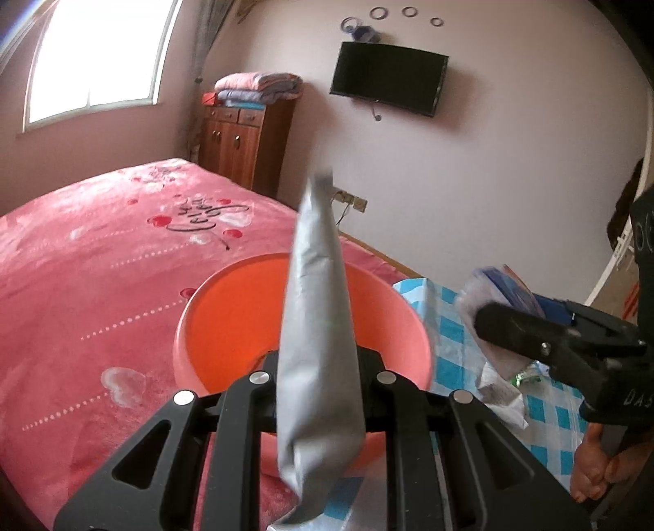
Q1. Could you work out the distance between the orange bucket at x=213, y=327 and the silver foil bag at x=317, y=327?
A1. 0.177 m

Q2. For the orange bucket at x=213, y=327 and the wooden cabinet at x=245, y=143, which is farther from the camera?
A2. The wooden cabinet

Q3. How much more distant from the viewpoint is the spot at pixel x=210, y=273 than the silver foil bag at x=317, y=327?
A3. 0.484 m

Q4. Distance of the tissue pack at x=503, y=282 from the lens?
A4. 0.097 m

Q5. What is the depth value of the wall television at x=388, y=78?
A5. 1.142 m

Q6. How far does the camera sit from the spot at pixel x=264, y=82?
A6. 1.297 m

Q7. Can you see whether the spot at pixel x=452, y=99 or the spot at pixel x=252, y=268 is farther from the camera?
A7. The spot at pixel x=452, y=99

